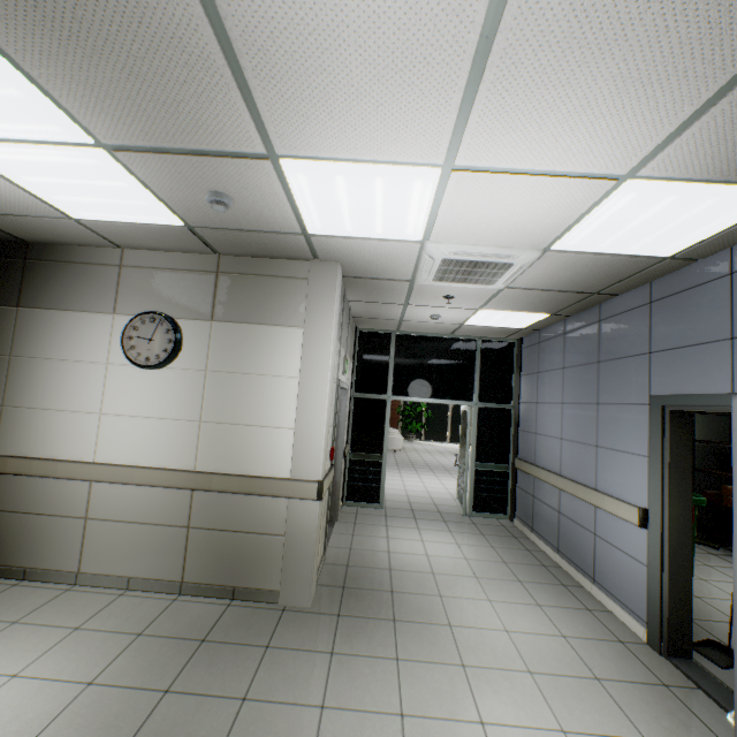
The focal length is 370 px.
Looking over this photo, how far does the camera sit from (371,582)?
13.0 ft

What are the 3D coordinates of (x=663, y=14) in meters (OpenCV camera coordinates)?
(0.98, -1.17, 1.22)

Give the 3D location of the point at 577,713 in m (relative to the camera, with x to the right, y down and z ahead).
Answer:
(1.38, 2.27, 2.43)

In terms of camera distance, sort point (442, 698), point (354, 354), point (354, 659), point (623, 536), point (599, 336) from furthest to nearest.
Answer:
point (354, 354) → point (599, 336) → point (623, 536) → point (354, 659) → point (442, 698)

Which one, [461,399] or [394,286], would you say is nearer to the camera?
[394,286]

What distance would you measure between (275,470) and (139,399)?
60.0 inches

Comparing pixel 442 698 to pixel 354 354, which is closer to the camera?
pixel 442 698

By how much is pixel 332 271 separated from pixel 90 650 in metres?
3.57

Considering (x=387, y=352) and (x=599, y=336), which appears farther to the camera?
(x=387, y=352)

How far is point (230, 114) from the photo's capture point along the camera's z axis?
1.81 m

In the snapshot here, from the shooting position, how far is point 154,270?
374 centimetres

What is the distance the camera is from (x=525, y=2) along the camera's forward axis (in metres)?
1.22

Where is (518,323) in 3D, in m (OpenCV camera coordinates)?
(2.30, -0.70, 5.64)

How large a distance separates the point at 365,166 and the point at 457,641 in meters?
3.65

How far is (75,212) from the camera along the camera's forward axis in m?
3.02

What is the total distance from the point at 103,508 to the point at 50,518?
0.52m

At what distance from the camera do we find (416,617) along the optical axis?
11.1 ft

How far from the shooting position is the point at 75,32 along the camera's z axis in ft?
4.75

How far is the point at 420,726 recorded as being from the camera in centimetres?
224

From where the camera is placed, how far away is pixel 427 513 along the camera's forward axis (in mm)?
6652

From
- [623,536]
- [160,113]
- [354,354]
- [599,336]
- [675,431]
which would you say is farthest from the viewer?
[354,354]

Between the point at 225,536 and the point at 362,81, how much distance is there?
12.0ft

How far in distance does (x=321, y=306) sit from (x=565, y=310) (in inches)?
127
